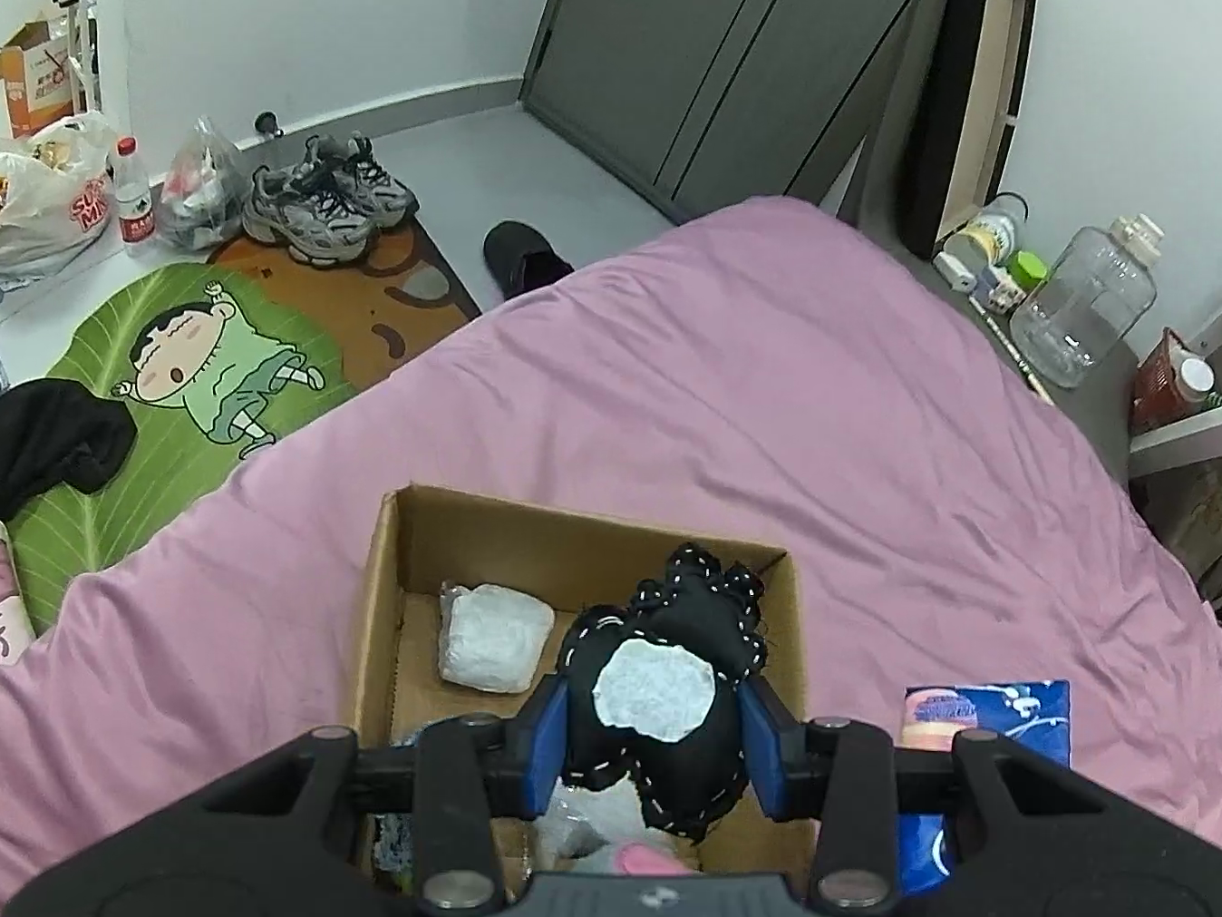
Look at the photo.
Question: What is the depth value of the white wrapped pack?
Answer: 26.1 cm.

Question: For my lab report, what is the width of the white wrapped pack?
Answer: 4.3 cm.

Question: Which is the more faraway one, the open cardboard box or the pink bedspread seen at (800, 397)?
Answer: The pink bedspread.

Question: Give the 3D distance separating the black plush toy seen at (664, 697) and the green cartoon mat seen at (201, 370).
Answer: 92.1 cm.

